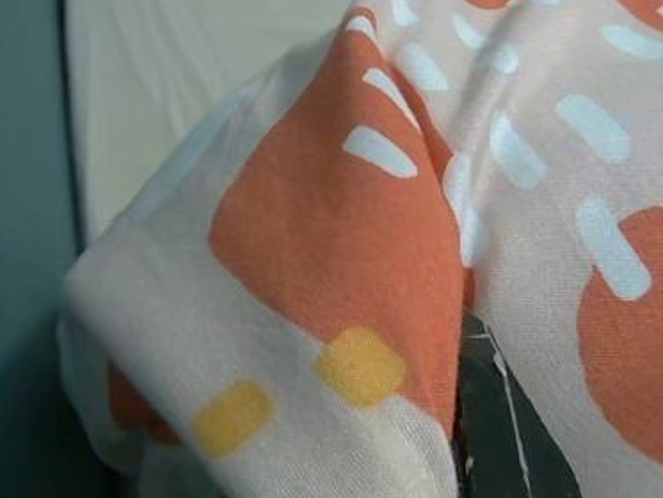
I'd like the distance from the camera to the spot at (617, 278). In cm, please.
Roughly 9.9 cm from the viewpoint.
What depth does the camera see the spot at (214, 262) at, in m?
Maybe 0.091 m.
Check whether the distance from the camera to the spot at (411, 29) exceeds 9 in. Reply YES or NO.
NO
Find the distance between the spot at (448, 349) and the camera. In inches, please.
Estimated at 3.3 in.
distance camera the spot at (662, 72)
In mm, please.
Approximately 126 mm.
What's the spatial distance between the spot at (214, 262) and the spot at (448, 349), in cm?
About 3.1 cm.
